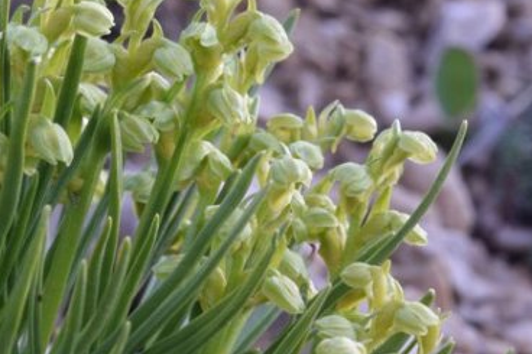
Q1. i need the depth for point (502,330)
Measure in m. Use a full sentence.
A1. The depth of point (502,330) is 0.693 m.

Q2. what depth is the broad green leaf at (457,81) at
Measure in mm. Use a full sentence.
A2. The z-distance from the camera to the broad green leaf at (457,81) is 764 mm.

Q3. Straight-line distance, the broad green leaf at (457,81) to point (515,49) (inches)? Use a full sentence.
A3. The estimated distance from point (515,49) to the broad green leaf at (457,81) is 3.5 in.

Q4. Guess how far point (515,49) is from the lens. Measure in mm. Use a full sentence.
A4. The distance between the lens and point (515,49) is 845 mm.

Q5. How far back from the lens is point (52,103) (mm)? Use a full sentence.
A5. In this image, the depth of point (52,103) is roughly 399 mm.

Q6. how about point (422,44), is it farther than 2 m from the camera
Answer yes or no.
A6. no

